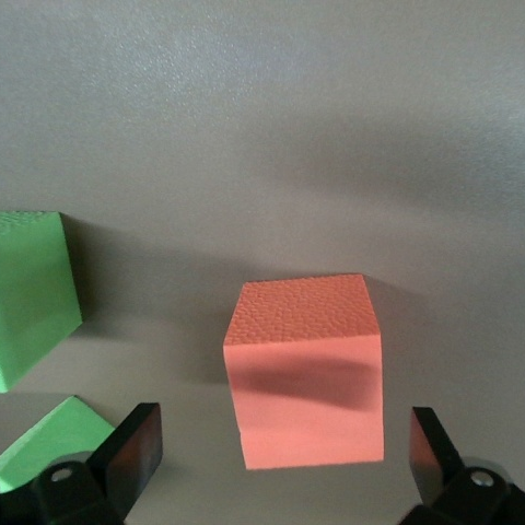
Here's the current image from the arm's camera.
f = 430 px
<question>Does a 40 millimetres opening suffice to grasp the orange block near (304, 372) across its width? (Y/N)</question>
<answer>N</answer>
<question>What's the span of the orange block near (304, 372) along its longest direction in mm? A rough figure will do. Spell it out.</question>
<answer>eighty-five millimetres</answer>
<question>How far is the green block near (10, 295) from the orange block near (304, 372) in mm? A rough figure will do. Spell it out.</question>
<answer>one hundred twenty-one millimetres</answer>
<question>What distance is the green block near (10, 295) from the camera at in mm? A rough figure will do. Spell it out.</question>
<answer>one hundred sixty-eight millimetres</answer>
